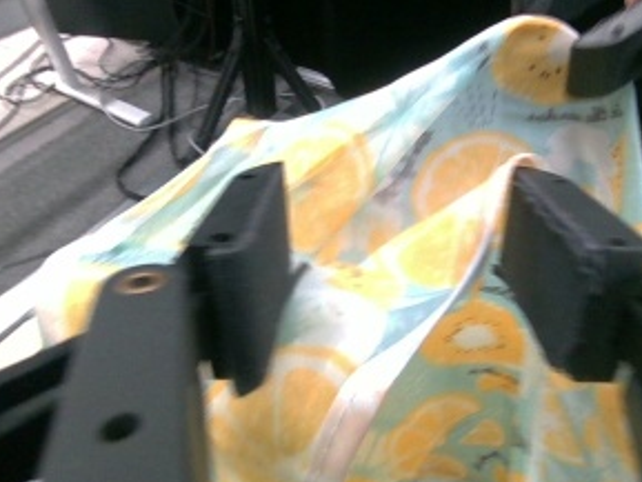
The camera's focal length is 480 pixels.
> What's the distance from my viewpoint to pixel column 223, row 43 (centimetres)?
183.7 cm from the camera.
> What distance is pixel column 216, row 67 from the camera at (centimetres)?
Depth: 194.2 cm.
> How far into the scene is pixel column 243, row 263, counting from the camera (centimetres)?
About 8.4 cm from the camera.
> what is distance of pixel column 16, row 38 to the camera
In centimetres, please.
Maybe 197.0 cm.
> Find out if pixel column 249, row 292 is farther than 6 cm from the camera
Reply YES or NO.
YES
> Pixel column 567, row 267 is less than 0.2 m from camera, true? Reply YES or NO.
YES
